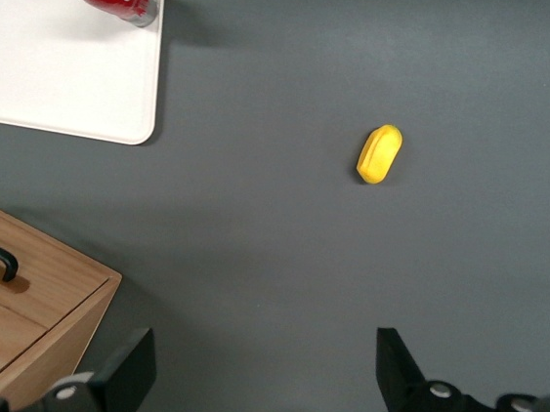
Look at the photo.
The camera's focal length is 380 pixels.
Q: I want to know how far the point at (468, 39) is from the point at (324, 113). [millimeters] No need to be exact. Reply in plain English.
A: I get 212 mm.
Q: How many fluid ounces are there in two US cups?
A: 16 fluid ounces
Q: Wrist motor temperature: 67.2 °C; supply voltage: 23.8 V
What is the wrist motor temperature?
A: 67.2 °C
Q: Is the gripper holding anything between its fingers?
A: No, it's empty.
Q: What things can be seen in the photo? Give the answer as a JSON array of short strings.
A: ["white tray", "red and silver can-like object", "small yellow object", "wooden box with a black handle", "black gripper fingers", "grey surface"]
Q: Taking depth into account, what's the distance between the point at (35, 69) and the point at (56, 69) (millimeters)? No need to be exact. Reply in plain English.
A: 29 mm
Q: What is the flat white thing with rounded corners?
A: A tray
